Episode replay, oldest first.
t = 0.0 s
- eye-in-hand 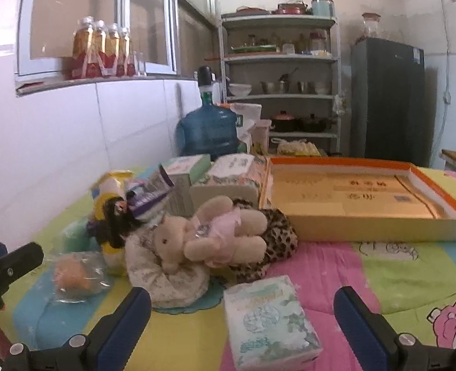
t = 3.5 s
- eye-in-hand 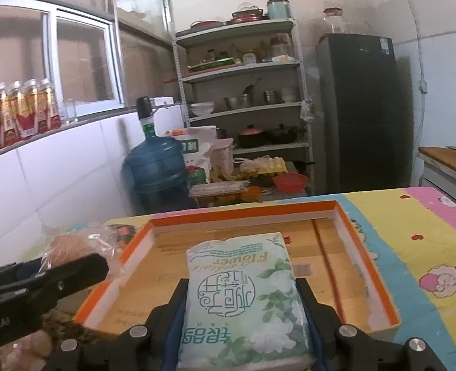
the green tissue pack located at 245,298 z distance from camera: 9 cm
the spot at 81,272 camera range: 12 cm
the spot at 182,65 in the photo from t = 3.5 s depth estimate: 194 cm
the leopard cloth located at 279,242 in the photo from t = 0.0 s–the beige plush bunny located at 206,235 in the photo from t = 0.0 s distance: 8 cm
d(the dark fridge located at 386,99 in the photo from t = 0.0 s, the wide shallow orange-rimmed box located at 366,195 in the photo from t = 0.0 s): 181 cm
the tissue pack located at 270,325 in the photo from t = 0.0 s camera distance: 14 cm
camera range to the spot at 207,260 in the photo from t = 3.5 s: 12 cm
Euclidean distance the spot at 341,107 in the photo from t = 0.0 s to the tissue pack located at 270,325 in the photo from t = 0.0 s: 209 cm
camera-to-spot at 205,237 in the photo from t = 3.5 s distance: 36 cm
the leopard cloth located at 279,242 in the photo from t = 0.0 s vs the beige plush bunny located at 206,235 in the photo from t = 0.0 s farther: The leopard cloth
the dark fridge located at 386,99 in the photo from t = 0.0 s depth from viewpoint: 161 cm
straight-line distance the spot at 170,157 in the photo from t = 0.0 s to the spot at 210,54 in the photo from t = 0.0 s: 154 cm
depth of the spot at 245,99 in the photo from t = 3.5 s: 203 cm
